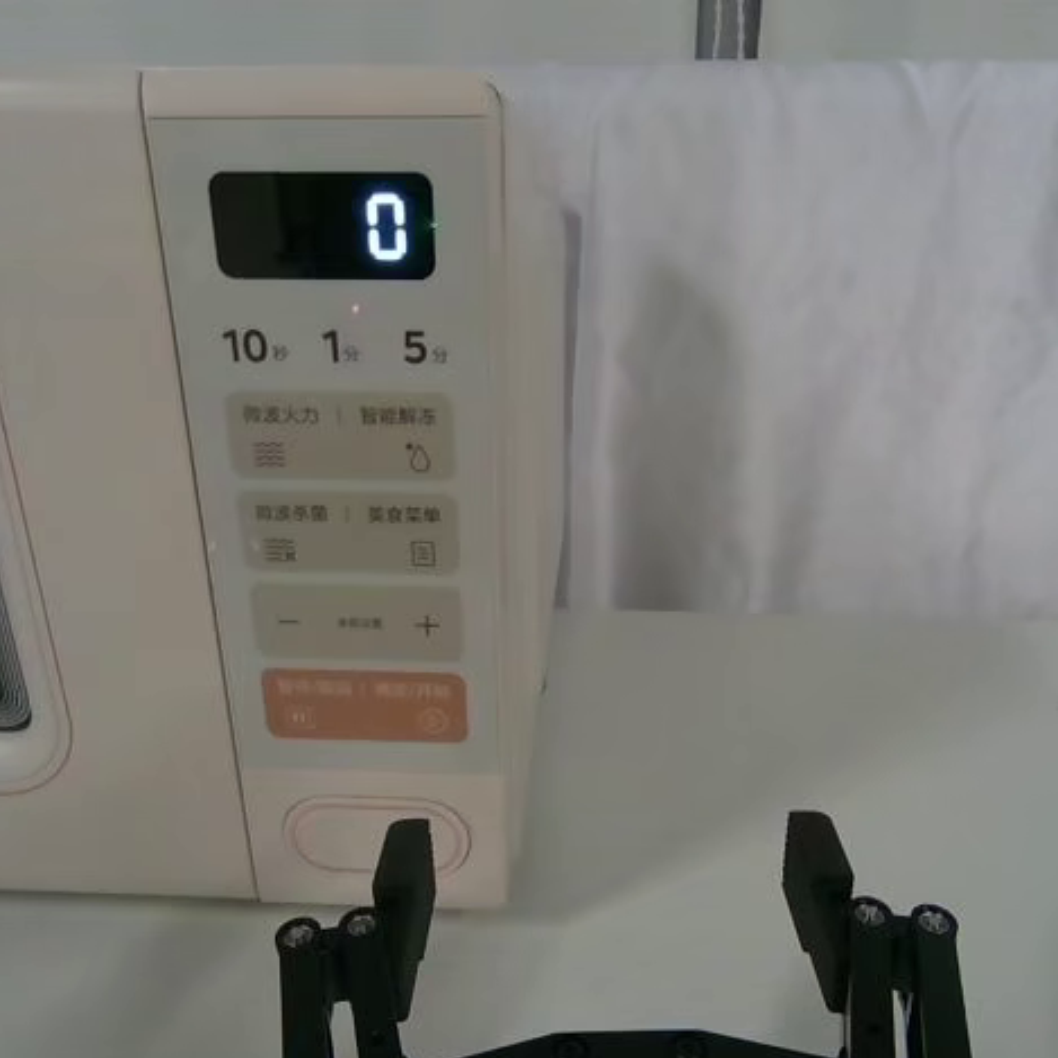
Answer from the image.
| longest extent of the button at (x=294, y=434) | 5.8 cm |
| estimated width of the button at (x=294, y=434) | 2.2 cm |
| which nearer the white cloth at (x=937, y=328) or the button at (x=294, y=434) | the button |
